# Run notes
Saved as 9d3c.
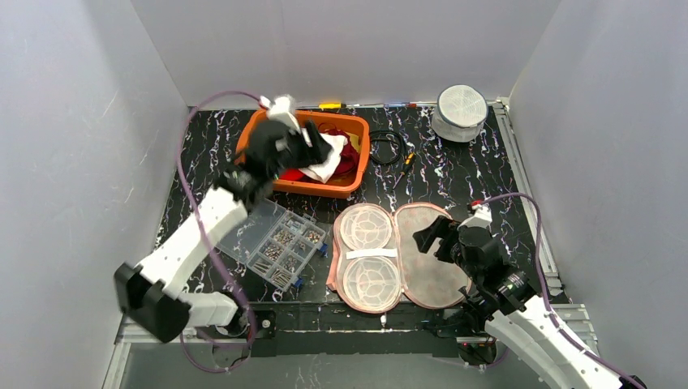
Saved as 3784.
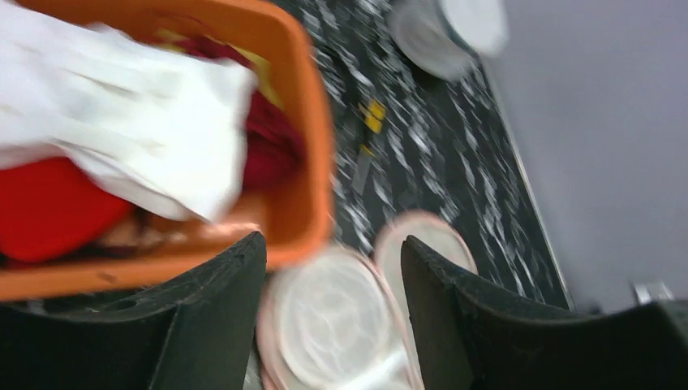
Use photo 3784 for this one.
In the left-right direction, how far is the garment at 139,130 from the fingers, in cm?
Left: 16.8 cm
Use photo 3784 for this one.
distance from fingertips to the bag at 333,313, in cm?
30.8 cm
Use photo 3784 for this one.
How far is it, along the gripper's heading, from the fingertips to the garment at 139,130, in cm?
15.4 cm
